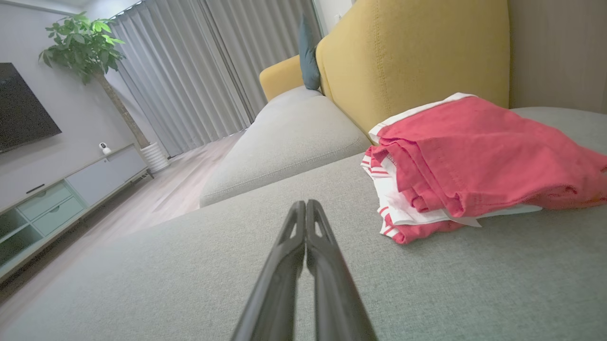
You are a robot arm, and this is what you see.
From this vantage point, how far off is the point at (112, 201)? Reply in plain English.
The point at (112, 201) has a depth from the camera of 2.676 metres.
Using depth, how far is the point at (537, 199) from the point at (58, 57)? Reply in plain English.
The segment joining the point at (537, 199) and the point at (58, 57) has a length of 3.949 metres.
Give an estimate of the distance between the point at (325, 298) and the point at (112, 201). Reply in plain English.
The actual distance between the point at (325, 298) and the point at (112, 201) is close to 3.450 metres.
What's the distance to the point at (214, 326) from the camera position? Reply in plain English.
The range from the camera to the point at (214, 326) is 0.222 metres.
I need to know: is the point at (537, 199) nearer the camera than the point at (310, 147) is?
yes
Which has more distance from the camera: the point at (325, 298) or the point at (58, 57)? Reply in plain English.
Comparing the point at (58, 57) with the point at (325, 298), the object at greater depth is the point at (58, 57).
